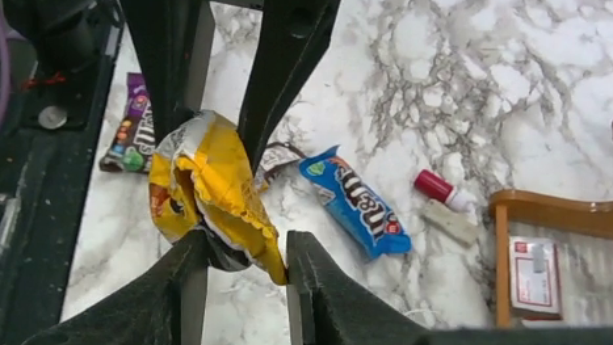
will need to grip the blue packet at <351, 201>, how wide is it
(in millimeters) 42
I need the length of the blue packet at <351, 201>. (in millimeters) 115
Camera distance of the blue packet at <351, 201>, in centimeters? 46.1
